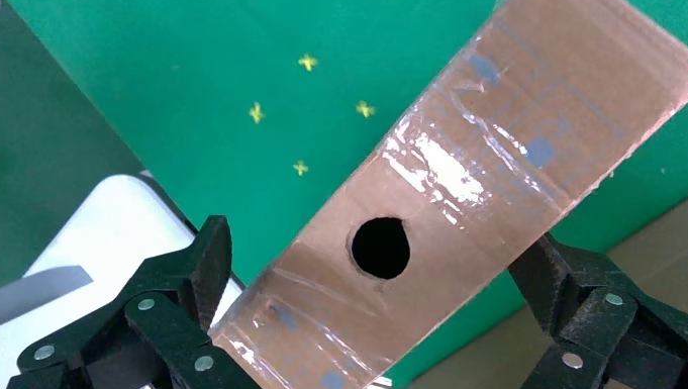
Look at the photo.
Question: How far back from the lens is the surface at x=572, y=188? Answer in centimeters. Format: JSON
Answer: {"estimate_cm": 11.8}

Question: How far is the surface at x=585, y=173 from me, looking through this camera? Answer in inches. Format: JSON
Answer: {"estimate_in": 4.6}

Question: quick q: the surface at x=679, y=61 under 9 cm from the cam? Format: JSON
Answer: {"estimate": false}

